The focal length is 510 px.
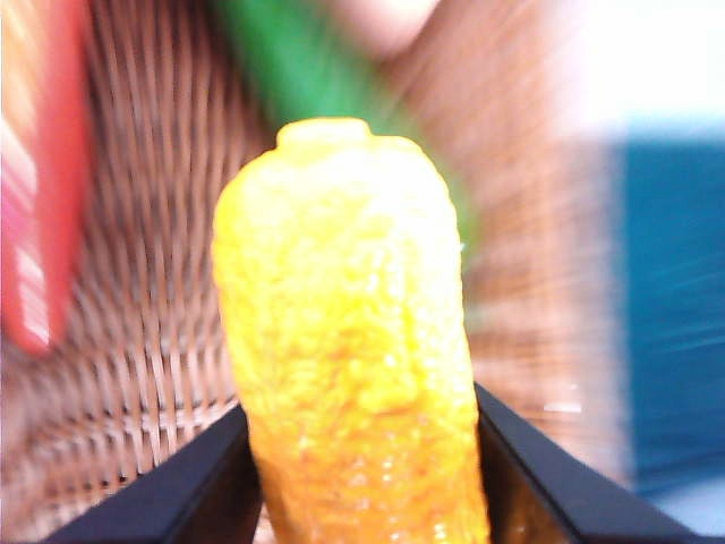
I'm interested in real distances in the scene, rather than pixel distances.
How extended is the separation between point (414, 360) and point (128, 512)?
47mm

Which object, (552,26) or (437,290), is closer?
(437,290)

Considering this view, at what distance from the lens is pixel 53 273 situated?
0.150m

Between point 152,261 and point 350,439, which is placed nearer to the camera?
point 350,439

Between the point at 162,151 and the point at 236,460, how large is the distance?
0.121 metres

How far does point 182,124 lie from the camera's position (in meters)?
0.177

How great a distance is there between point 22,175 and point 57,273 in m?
0.030

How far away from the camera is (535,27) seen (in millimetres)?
166

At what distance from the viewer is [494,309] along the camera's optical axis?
181 mm

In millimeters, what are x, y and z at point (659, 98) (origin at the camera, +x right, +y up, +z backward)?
(135, 82, -242)

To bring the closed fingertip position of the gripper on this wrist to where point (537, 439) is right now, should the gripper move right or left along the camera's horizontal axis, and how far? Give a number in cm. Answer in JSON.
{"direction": "right", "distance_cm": 2.9}

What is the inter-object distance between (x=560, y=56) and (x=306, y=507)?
15.1 centimetres

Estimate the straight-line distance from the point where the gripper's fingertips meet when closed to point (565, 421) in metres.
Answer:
0.084

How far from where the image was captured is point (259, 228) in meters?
0.083

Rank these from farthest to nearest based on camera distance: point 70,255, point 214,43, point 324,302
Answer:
point 214,43
point 70,255
point 324,302

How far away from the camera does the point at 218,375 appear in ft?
0.598

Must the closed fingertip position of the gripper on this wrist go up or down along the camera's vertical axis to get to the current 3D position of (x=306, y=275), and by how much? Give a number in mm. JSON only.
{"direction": "up", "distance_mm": 29}

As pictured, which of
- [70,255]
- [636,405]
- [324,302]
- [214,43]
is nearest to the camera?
[324,302]

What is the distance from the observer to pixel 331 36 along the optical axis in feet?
0.533

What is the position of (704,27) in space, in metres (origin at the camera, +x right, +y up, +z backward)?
(0.162, 0.119, -0.250)

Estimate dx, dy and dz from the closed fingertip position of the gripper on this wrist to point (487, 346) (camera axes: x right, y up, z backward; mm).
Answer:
(40, 4, -59)

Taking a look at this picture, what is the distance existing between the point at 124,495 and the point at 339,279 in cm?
4.5

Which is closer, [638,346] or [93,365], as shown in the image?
[93,365]

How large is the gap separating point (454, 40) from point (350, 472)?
0.151 meters

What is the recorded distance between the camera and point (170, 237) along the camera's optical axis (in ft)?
0.580

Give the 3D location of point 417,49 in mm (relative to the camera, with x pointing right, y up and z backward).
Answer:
(16, 79, -183)

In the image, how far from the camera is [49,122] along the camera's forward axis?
137 millimetres
